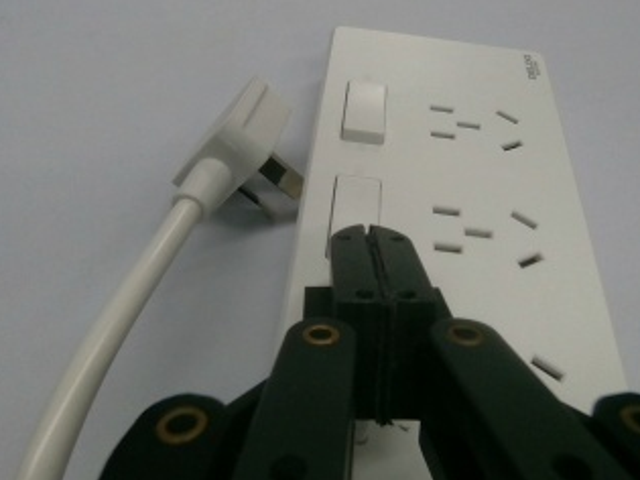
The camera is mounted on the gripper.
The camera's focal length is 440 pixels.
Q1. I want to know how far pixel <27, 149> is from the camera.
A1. Around 16.2 cm

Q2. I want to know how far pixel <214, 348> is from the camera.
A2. Around 12.8 cm

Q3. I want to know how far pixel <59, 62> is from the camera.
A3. Around 18.9 cm

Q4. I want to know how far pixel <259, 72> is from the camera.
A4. Around 19.4 cm

